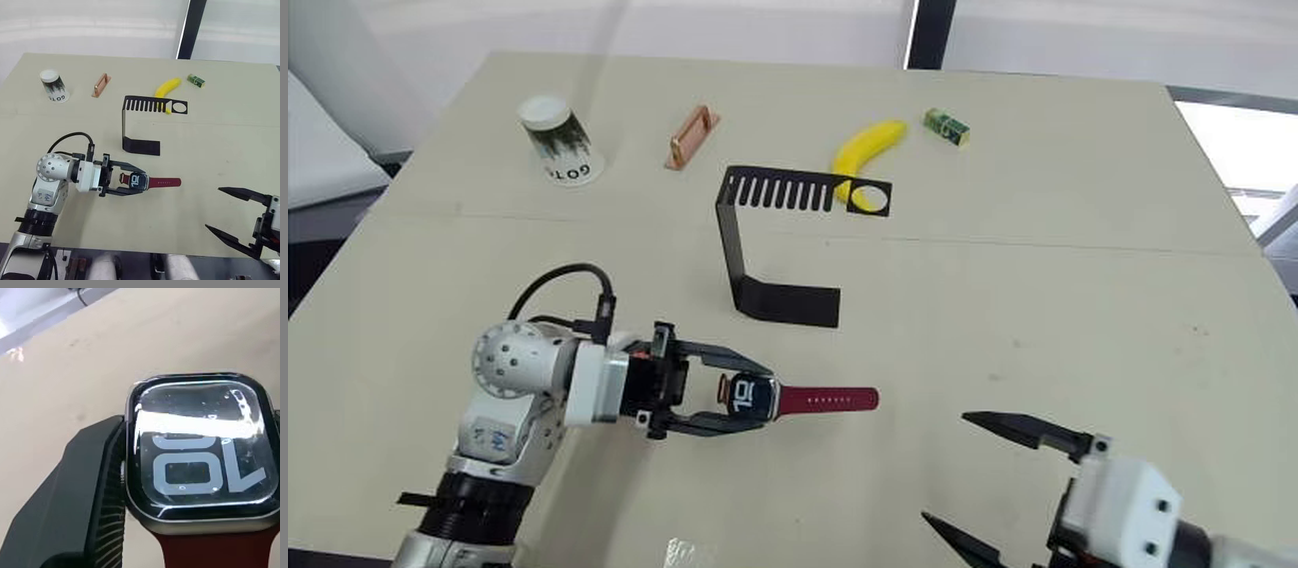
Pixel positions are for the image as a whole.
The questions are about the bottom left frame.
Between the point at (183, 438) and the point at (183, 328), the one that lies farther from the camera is the point at (183, 328).
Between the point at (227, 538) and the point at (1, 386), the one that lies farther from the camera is the point at (1, 386).
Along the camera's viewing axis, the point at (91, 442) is 8.8 centimeters out.
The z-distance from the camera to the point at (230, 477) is 8.3 centimeters.
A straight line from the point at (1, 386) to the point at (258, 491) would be 50.4 centimeters long.
